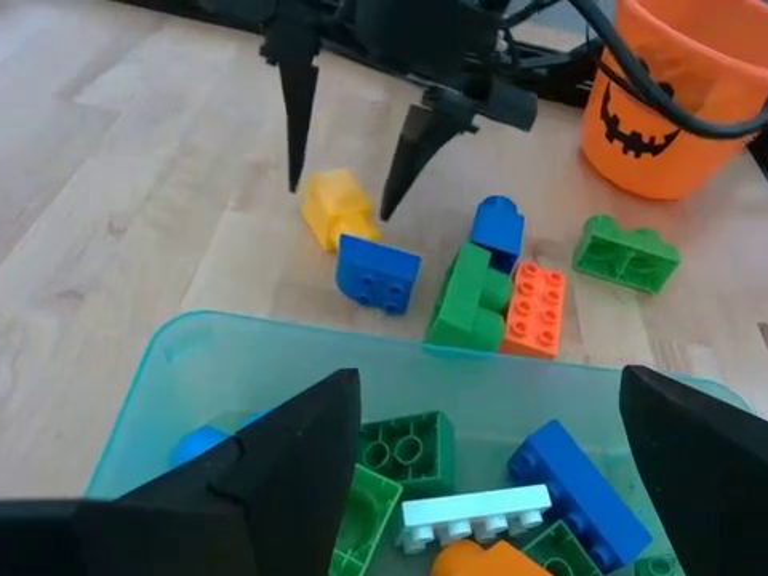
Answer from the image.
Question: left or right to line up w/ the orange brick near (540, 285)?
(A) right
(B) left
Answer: A

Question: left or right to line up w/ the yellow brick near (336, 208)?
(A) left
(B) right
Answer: A

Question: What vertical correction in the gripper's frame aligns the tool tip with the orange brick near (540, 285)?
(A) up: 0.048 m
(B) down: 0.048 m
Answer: B

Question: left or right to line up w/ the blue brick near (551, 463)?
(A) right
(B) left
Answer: A

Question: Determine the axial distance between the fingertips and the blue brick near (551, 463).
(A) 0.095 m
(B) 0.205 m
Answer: A

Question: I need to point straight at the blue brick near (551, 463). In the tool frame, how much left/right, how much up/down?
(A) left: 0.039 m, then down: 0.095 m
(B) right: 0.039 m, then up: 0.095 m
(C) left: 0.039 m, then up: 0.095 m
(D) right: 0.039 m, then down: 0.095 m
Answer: D

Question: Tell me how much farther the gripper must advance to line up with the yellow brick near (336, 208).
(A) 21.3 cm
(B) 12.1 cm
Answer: A

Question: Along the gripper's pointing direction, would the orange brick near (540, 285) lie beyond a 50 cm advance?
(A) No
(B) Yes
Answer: A

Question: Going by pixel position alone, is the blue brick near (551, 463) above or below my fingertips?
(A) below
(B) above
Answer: A

